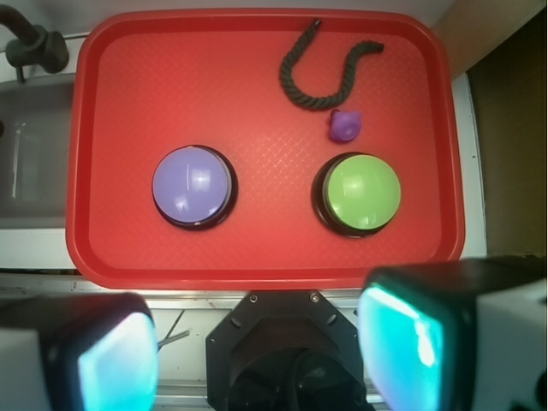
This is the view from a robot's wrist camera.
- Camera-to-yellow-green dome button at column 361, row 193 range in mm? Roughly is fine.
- around 265 mm
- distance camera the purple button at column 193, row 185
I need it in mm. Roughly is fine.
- around 268 mm
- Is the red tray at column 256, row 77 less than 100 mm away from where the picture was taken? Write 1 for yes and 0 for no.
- 0
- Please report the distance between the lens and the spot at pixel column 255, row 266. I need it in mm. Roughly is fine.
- around 291 mm
